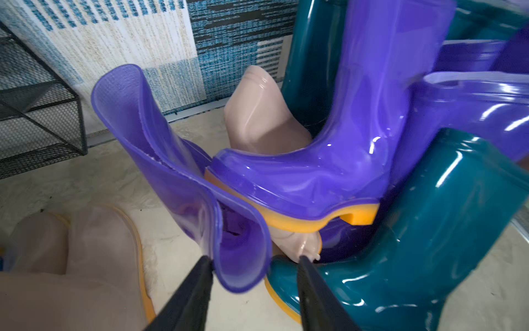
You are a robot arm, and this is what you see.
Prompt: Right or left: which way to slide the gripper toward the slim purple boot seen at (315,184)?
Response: right

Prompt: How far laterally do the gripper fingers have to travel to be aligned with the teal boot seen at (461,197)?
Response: right by 8.7 in

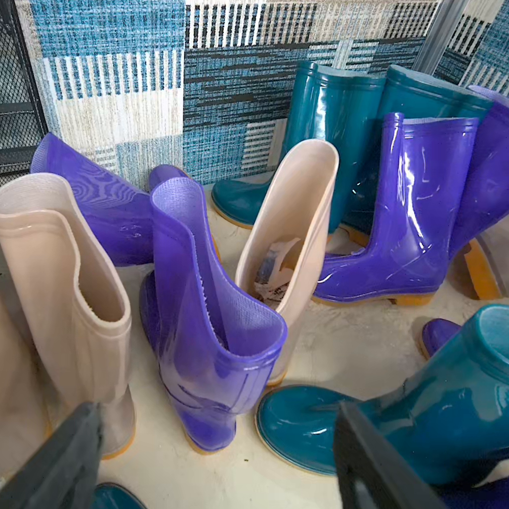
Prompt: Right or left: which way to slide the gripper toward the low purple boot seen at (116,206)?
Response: left

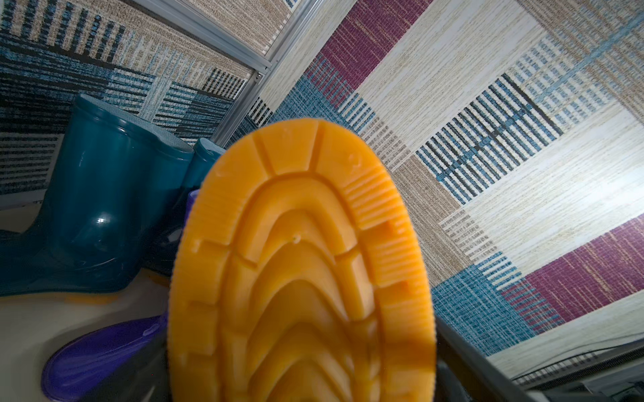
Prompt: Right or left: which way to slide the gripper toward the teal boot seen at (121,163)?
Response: left

